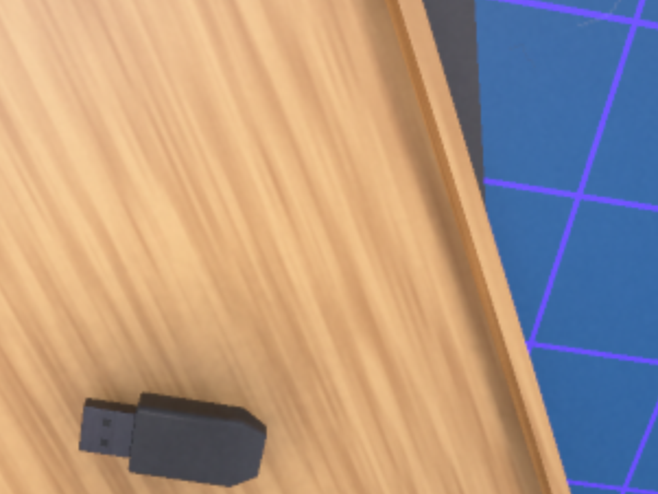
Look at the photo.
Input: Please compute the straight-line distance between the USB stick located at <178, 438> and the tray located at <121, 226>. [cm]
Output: 4.9 cm
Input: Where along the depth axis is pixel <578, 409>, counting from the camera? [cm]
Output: 20.9 cm
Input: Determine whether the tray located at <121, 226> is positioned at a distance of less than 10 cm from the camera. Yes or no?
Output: no
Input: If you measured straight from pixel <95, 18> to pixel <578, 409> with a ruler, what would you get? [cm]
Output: 14.0 cm
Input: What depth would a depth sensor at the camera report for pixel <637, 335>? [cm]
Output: 20.4 cm
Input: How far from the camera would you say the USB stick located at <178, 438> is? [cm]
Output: 18.9 cm
